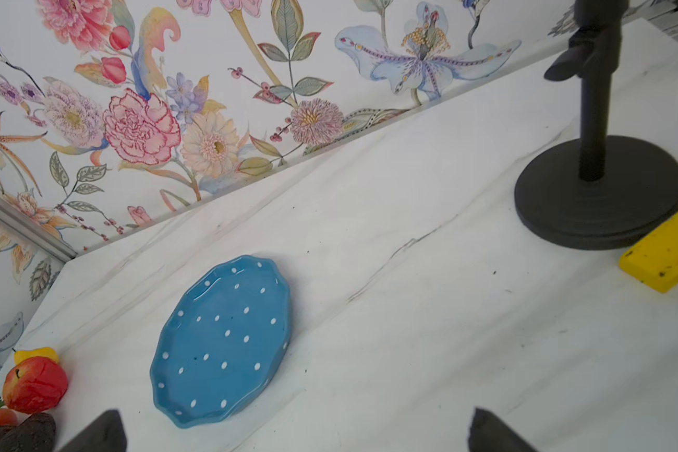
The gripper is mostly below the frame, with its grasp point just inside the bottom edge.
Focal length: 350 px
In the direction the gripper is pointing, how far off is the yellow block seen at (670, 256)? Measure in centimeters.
14.9 centimetres

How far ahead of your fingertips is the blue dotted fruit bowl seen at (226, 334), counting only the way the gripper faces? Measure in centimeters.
26.2 centimetres

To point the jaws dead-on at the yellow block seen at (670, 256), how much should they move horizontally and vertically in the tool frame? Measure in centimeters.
25.6 centimetres to the right / 3.0 centimetres down

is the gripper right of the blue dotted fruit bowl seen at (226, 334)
yes

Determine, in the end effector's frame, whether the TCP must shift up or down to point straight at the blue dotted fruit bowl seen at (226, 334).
down

